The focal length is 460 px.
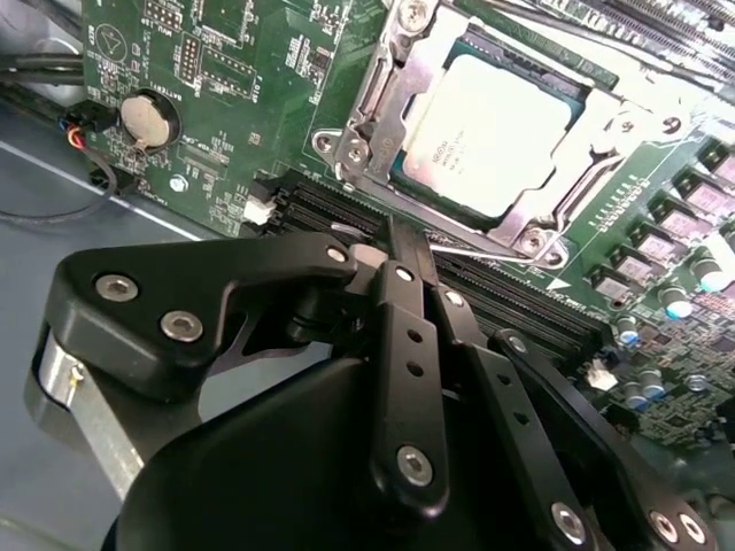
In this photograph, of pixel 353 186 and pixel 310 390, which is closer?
pixel 310 390

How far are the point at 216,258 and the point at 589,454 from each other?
8.8 centimetres

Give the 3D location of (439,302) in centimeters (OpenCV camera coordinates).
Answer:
(2.0, 0.8, 12.5)

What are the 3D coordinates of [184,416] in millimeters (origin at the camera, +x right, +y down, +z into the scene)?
(-29, 23, 73)

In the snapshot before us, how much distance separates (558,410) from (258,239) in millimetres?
80

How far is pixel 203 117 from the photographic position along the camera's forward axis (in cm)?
17.1

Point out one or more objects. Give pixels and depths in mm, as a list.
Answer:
- cpu (496, 131): 140 mm
- green board (208, 69): 159 mm
- socket (391, 86): 141 mm

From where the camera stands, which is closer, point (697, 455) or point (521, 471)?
point (521, 471)

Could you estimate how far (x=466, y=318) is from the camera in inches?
4.84

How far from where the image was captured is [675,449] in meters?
0.21

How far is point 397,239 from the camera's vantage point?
0.472ft

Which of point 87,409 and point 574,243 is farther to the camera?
point 574,243

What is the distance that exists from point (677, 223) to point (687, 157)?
20mm

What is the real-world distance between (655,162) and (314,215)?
0.385 feet

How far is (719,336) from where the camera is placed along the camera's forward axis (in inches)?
6.75

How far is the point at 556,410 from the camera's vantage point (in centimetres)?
10.5

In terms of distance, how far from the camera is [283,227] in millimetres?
184

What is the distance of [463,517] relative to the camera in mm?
69
